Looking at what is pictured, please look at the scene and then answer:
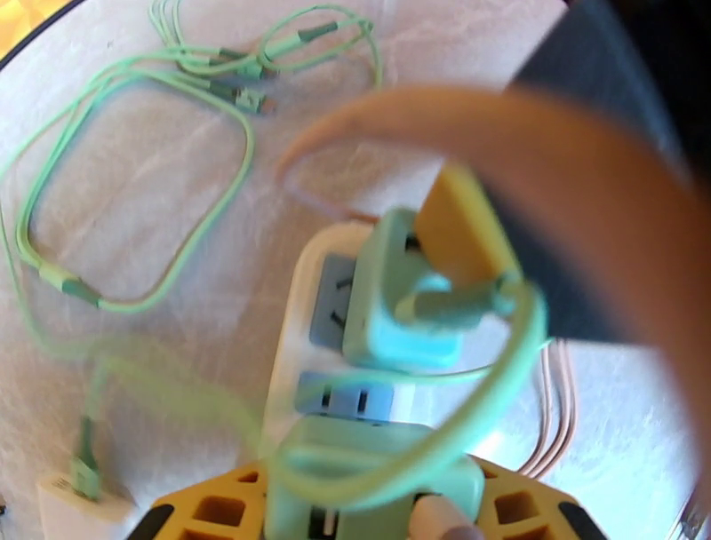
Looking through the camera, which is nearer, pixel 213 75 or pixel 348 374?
pixel 348 374

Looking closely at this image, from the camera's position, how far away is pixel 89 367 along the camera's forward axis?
0.435 ft

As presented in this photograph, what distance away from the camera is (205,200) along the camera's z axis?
0.520 ft

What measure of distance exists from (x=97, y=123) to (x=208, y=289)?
125mm

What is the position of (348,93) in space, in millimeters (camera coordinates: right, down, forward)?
(-6, -103, 184)

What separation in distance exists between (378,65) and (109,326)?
0.656 ft

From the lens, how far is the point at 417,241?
0.310ft

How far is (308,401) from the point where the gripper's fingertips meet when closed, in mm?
39

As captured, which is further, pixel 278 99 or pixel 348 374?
pixel 278 99

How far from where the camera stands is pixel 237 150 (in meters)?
0.166

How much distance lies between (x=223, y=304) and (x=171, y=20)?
0.200 m

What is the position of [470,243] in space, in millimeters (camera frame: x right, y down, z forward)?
(18, -7, 60)

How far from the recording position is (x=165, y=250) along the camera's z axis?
15.1 cm

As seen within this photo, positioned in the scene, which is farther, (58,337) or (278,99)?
(278,99)

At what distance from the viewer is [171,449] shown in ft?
0.440

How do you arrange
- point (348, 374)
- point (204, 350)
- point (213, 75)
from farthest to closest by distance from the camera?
point (213, 75) > point (204, 350) > point (348, 374)

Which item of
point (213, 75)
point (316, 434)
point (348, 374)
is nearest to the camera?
point (316, 434)

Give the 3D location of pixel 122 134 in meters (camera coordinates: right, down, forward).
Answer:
(-0.127, -0.080, 0.156)

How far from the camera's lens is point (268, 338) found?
0.153 m

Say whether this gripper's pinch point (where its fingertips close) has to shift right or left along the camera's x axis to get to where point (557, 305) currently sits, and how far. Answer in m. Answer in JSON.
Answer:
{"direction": "right", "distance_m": 0.029}

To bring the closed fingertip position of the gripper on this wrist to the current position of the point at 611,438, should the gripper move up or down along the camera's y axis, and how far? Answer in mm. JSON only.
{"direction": "down", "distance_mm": 48}

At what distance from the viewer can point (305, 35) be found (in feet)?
0.500

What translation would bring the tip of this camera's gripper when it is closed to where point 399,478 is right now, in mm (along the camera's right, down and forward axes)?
(4, -19, -39)

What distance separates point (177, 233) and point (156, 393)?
0.234 feet

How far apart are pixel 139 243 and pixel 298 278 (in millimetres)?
83

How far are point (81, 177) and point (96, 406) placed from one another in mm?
117

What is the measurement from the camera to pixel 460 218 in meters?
0.059
